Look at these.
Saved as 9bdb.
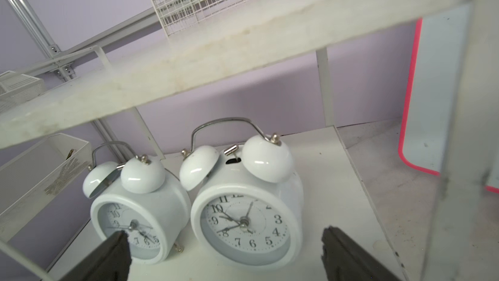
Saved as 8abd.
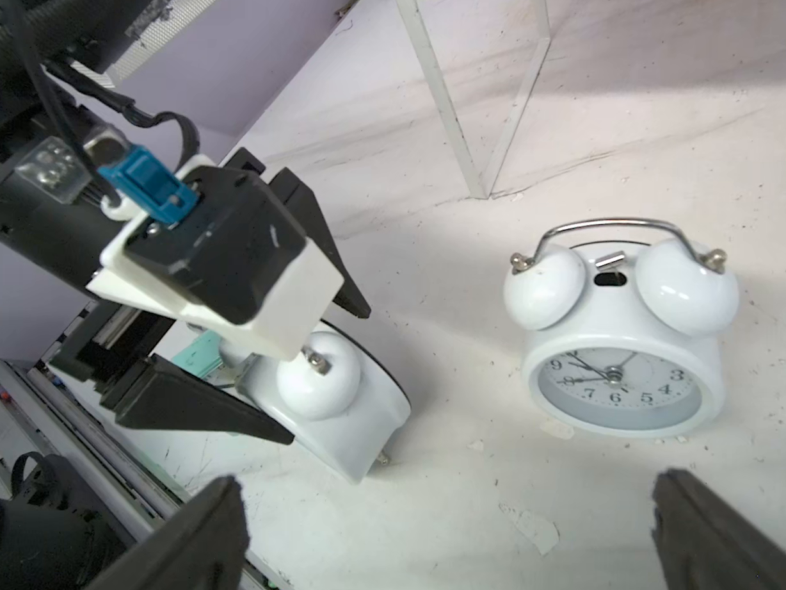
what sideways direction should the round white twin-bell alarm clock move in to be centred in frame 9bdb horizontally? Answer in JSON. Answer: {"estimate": "right"}
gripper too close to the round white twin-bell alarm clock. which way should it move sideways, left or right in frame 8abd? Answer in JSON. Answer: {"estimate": "left"}
